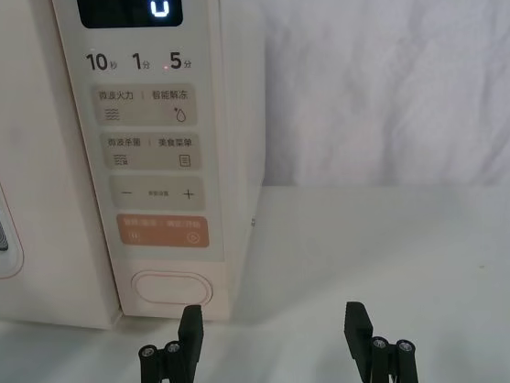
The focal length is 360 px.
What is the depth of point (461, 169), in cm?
54.3
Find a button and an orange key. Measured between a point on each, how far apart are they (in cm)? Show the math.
Button: at (172, 289), depth ≈ 24.5 cm
Orange key: at (163, 231), depth ≈ 22.5 cm
Difference in the image plane ≈ 4.1 cm
Depth difference = 24.5 - 22.5 = 2.0 cm
Total distance = √(difference in the image plane² + depth difference²) = √(4.1² + 2.0²) = 4.6 cm
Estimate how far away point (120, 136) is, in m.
0.202
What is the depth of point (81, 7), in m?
0.175
